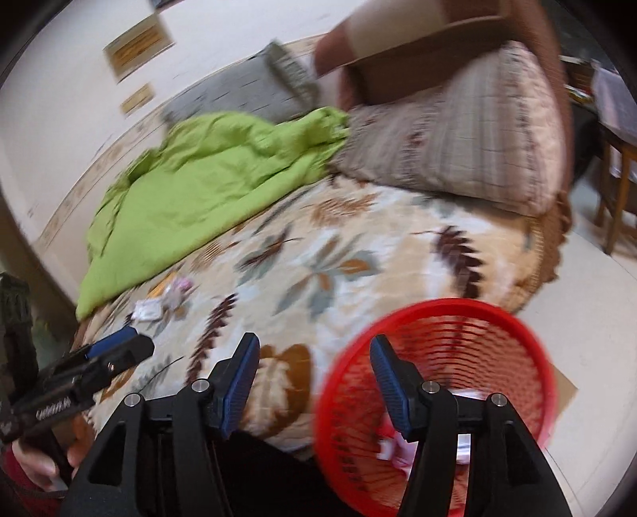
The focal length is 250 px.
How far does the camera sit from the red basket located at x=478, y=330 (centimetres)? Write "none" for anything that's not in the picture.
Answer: 20.1 centimetres
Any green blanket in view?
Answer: yes
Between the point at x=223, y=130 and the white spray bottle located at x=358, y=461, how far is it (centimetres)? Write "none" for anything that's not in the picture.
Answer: none
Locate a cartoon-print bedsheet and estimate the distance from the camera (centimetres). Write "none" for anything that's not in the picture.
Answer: none
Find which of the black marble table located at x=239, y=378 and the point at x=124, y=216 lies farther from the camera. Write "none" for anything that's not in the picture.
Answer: none
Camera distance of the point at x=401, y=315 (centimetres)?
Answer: 23.5 centimetres
